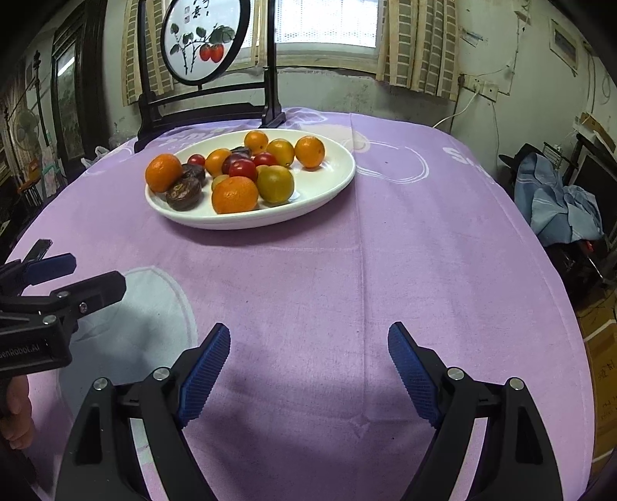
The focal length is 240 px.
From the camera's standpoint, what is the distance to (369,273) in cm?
18.3

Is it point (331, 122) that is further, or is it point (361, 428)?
point (331, 122)

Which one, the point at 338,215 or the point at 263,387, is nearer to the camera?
the point at 263,387

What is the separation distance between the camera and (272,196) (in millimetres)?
220

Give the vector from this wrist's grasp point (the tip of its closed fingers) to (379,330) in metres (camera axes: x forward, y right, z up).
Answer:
(0.021, 0.046, -0.009)

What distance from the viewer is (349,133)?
1.250 feet

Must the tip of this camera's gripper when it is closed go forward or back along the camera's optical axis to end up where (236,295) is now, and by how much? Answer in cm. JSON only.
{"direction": "forward", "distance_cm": 3.9}

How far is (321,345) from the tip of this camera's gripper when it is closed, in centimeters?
2.2

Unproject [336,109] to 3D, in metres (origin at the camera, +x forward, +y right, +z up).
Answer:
(0.911, 0.122, 0.695)

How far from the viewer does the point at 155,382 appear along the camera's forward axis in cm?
6.3

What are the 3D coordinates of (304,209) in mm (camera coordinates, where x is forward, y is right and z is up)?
(201, -5, 45)

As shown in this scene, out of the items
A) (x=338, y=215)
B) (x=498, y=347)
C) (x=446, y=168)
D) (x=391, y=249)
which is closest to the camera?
(x=498, y=347)

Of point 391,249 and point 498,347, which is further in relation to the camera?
point 391,249

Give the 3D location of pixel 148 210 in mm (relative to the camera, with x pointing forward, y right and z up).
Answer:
(239, -199, 65)

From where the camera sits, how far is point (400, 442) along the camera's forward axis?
0.098 meters

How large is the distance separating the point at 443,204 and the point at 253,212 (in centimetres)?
21.9

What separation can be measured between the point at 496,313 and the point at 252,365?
195mm

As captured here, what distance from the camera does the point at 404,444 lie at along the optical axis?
9.7 cm

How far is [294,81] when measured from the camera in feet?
2.737

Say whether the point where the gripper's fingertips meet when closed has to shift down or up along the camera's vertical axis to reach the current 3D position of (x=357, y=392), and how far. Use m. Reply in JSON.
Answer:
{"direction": "down", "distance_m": 0.040}

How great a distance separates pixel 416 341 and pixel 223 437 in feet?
0.442

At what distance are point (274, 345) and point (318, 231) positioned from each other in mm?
113

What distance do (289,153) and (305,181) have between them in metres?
0.049

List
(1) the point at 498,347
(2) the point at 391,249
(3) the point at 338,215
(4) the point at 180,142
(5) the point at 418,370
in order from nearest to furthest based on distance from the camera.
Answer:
(5) the point at 418,370 → (1) the point at 498,347 → (2) the point at 391,249 → (3) the point at 338,215 → (4) the point at 180,142

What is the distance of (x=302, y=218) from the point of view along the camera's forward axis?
0.227 m

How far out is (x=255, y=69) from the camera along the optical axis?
2.606 ft

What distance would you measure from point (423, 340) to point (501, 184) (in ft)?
4.446
